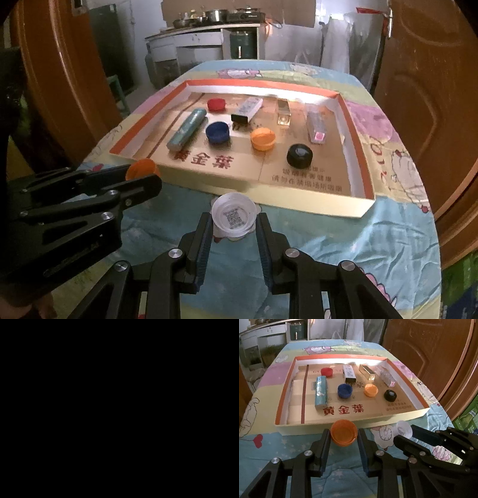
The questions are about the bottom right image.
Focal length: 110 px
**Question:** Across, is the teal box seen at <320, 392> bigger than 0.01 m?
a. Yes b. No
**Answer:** a. Yes

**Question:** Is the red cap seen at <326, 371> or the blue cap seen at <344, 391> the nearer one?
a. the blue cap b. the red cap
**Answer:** a. the blue cap

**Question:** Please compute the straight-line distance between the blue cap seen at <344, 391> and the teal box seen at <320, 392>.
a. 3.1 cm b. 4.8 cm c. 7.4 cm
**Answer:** b. 4.8 cm

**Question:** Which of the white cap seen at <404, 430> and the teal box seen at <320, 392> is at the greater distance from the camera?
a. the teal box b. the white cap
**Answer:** a. the teal box

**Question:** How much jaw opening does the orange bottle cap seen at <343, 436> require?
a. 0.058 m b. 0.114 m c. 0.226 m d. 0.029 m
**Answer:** d. 0.029 m

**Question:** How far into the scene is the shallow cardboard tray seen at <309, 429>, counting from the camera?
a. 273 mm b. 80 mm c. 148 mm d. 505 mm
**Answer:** c. 148 mm

